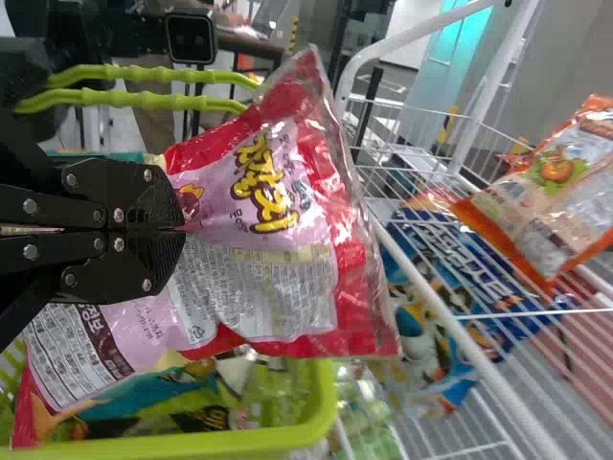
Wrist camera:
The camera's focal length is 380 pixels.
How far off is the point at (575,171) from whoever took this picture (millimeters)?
406
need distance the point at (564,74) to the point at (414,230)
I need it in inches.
67.8
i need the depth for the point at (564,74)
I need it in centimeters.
175.0
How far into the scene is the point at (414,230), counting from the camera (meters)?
0.578
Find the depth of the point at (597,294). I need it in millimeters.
445
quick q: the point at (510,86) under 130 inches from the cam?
Yes.
